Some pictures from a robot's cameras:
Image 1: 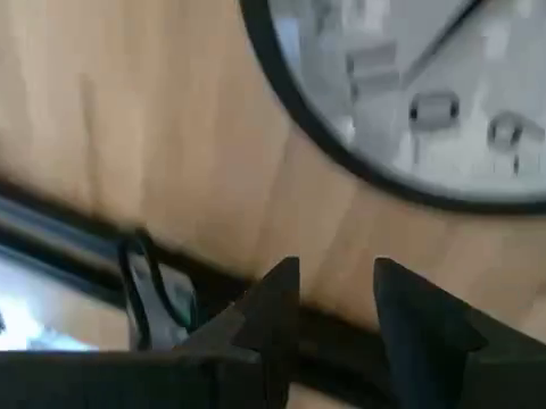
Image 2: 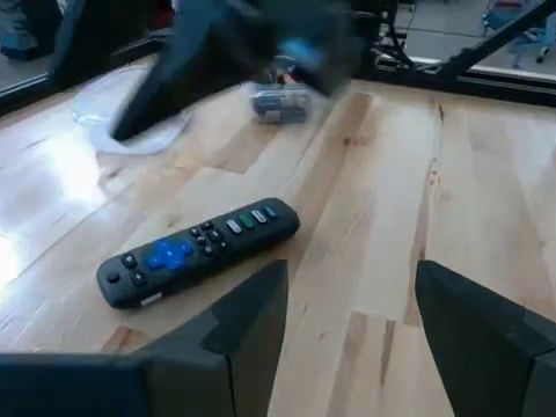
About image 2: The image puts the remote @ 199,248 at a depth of 26 cm.
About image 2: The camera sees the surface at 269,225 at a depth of 28 cm.
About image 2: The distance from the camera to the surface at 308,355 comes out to 21 cm.
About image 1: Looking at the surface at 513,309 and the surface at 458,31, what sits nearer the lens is the surface at 458,31.
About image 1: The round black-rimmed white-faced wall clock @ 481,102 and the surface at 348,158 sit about 7 cm from each other.
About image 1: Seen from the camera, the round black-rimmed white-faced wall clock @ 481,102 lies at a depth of 17 cm.
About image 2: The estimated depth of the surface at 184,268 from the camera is 25 cm.
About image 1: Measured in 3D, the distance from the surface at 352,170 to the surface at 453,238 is 7 cm.
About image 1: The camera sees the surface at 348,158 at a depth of 21 cm.
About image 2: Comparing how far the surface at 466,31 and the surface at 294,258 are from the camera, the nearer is the surface at 294,258.
